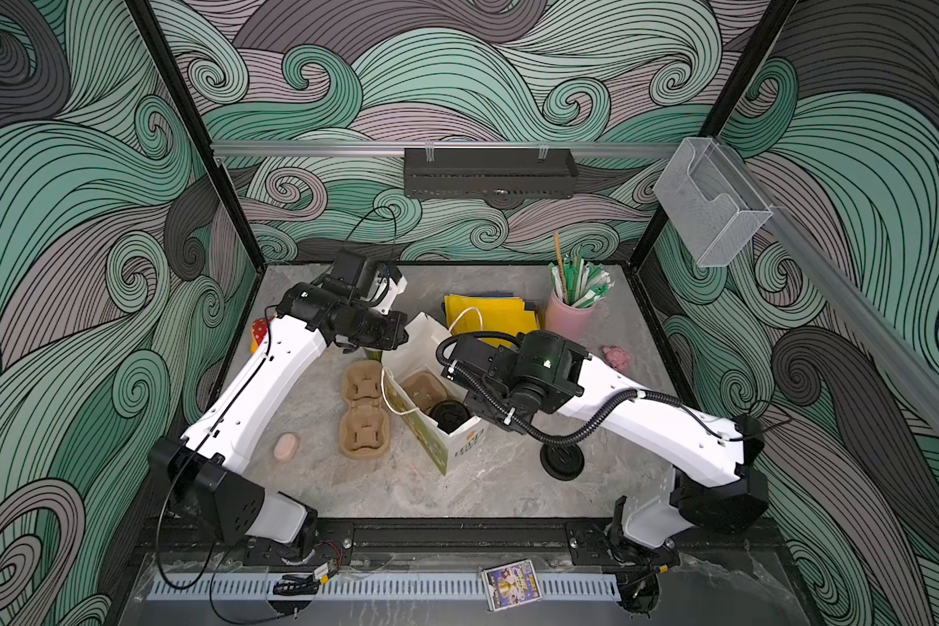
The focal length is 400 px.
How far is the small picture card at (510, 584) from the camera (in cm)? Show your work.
Actual size ≈ 9.7 cm
Edges: (484, 592), (537, 577)
Size in the image = √((537 - 484)² + (592 - 577)²) = 55 px
Depth = focal length · actual size / size in the image = 400 · 9.7 / 55 = 70.5 cm
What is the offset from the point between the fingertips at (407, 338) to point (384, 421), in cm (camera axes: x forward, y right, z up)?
9.5, -5.5, -19.0
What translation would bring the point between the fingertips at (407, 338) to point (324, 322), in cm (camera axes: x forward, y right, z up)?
-25.1, -9.1, 4.8
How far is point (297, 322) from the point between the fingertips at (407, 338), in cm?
29.0
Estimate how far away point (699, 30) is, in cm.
78.8
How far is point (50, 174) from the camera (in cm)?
58.5
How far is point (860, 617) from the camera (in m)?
0.621
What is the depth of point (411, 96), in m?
0.895
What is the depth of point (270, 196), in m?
1.105
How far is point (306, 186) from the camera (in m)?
1.071
